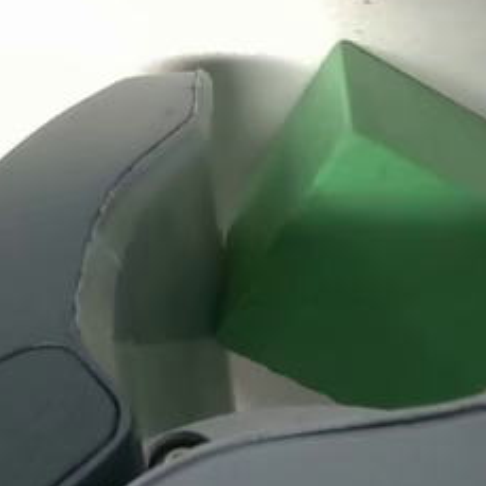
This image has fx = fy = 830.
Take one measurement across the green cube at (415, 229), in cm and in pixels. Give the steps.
True span ~ 5.2 cm
Edge pixels: (321, 394), (479, 118)
Apparent span = sqrt((479 - 321)**2 + (394 - 118)**2) = 318 px
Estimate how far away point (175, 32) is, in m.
0.146
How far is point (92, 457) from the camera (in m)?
0.066
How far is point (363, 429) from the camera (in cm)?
6.1
